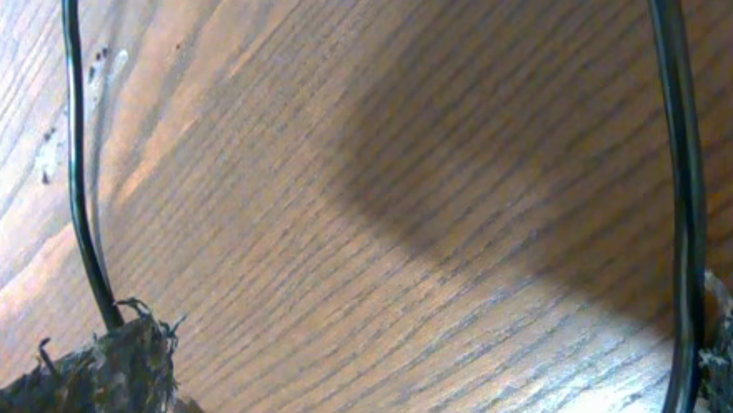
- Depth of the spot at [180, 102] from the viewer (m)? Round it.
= 0.18
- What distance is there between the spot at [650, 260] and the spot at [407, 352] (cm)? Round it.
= 6
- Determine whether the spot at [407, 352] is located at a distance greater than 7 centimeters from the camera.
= yep
